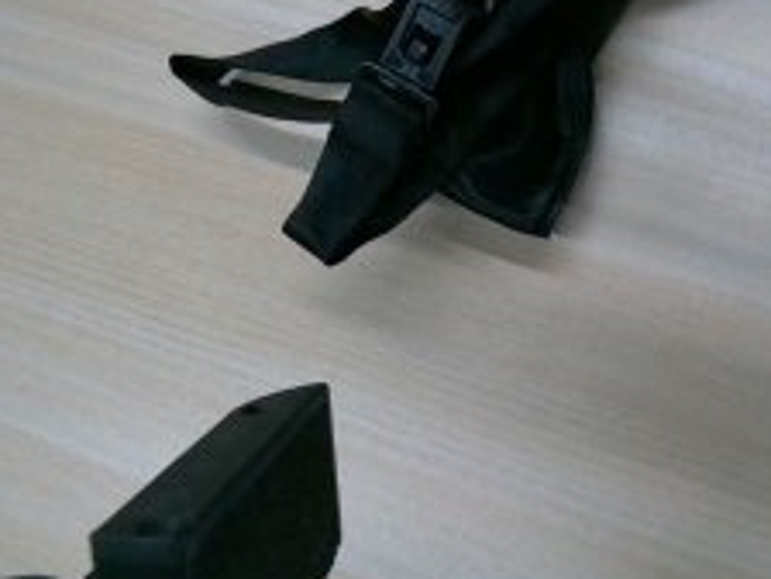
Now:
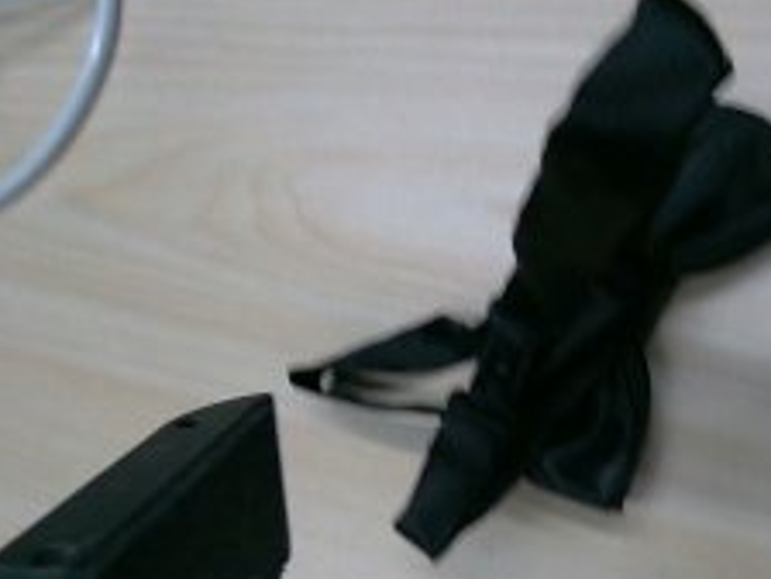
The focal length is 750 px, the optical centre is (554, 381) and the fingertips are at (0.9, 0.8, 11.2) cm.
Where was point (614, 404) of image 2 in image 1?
[550, 114]
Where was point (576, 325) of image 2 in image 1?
[514, 0]
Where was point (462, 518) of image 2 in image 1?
[365, 225]
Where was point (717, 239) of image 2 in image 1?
out of view
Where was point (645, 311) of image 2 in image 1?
[596, 9]
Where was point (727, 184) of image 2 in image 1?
out of view
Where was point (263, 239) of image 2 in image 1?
out of view
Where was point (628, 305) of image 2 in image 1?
out of view
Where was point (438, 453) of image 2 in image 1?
[337, 139]
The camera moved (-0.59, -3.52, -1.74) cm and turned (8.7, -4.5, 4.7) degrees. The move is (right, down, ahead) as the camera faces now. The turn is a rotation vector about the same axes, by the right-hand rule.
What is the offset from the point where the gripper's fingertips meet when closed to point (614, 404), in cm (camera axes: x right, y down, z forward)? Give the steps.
In image 1: (550, 114)
Lens distortion: small
With the camera's turn undone = (550, 114) rotated by (-8.7, 4.5, -4.7) degrees = (592, 235)
Shift in y = 235 − 404 = -169 px
Pixels from centre = 235 − 381 = -146 px
Depth = (focal length × move down − pixels from centre × move ahead) / shift = (750 × (-3.52) − (-146) × (-1.74)) / (-169) = (-2640 − 254.04) / (-169) = -2894.04 / (-169) = 17.1 cm
Right of the camera = (x − centre x) × depth / focal length = (614 − 554) × 17.1 / 750 = 1.4 cm
Down from the camera = (y − centre y) × depth / focal length = (404 − 381) × 17.1 / 750 = 0.5 cm
From the fingertips = (right, down, depth) − fingertips = (1.4, 0.5, 17.1) − (0.9, 0.8, 11.2) = (0.5, -0.3, 5.9) cm
Between the fingers? no
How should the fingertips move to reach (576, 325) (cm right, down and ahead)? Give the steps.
In image 1: (514, 0)
Lens distortion: small
With the camera's turn undone = (514, 0) rotated by (-8.7, 4.5, -4.7) degrees = (549, 136)
Shift in y = 136 − 325 = -189 px
Pixels from centre = 136 − 381 = -245 px
Depth = (focal length × move down − pixels from centre × move ahead) / shift = (750 × (-3.52) − (-245) × (-1.74)) / (-189) = (-2640 − 426.3) / (-189) = -3066.3 / (-189) = 16.2 cm
Right of the camera = (x − centre x) × depth / focal length = (576 − 554) × 16.2 / 750 = 0.5 cm
Down from the camera = (y − centre y) × depth / focal length = (325 − 381) × 16.2 / 750 = -1.2 cm
From the fingertips = (right, down, depth) − fingertips = (0.5, -1.2, 16.2) − (0.9, 0.8, 11.2) = (-0.4, -2.0, 5.0) cm
Between the fingers? no
